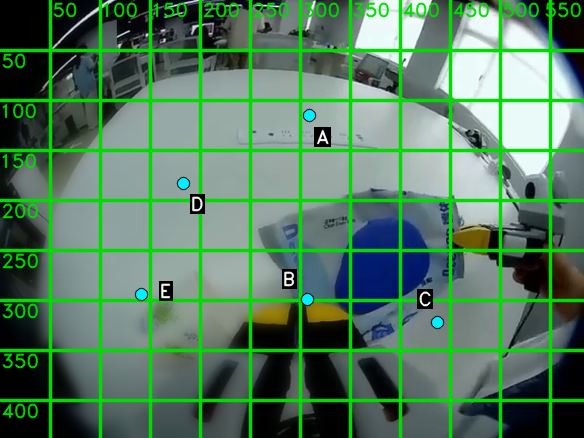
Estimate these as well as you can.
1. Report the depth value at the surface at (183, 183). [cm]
23.5
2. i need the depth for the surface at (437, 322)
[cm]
17.9
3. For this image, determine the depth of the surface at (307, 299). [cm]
11.9
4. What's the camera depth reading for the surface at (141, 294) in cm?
14.4
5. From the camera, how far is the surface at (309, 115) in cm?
40.4
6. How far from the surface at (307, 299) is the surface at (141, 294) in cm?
17.9
